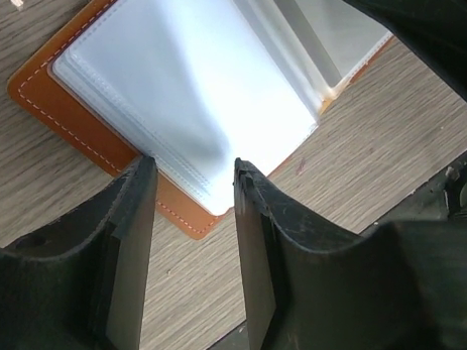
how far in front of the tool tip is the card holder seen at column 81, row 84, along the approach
0.4 inches
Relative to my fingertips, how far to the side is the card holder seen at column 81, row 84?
Left: 1.4 inches
